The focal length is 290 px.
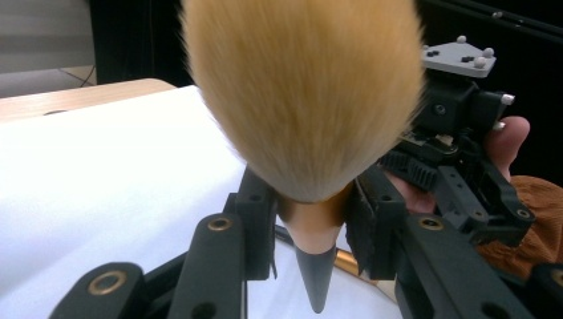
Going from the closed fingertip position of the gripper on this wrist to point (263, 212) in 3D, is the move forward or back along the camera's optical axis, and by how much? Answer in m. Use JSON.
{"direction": "back", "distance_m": 0.036}

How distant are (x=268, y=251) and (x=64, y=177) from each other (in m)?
0.30

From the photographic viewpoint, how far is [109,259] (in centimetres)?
22.6

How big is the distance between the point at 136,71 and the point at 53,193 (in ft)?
4.11

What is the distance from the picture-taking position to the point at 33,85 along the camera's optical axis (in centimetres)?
142.6

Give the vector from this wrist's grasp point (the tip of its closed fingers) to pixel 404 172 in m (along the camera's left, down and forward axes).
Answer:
(-0.076, 0.001, 0.089)

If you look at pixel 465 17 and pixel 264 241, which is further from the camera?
pixel 465 17

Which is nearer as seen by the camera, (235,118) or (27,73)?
(235,118)

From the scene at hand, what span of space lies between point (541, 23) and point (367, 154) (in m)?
1.08

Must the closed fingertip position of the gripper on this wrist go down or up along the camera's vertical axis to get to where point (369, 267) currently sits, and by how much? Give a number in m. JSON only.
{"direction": "down", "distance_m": 0.023}

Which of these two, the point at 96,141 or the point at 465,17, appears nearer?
the point at 96,141

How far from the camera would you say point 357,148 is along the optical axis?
6.4 centimetres

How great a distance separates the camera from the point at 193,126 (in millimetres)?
452

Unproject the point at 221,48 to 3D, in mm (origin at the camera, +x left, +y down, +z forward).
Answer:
(12, -21, 55)

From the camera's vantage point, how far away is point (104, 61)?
119.5cm

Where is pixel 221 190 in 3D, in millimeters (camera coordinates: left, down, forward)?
(72, 37, 341)

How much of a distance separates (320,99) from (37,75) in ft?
6.16

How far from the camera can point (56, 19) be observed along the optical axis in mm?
1301

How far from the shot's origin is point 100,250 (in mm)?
231

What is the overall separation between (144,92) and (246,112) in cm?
55.5

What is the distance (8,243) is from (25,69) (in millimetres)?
1518

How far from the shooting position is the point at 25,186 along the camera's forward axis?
26.1cm

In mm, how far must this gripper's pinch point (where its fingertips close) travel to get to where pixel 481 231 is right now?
97

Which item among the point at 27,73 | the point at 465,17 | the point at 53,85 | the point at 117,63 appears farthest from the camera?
the point at 53,85

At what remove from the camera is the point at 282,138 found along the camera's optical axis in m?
0.06

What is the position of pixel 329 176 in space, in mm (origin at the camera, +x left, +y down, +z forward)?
(-11, 4, 67)

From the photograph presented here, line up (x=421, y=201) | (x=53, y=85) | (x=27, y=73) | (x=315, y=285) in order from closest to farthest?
(x=315, y=285), (x=421, y=201), (x=27, y=73), (x=53, y=85)
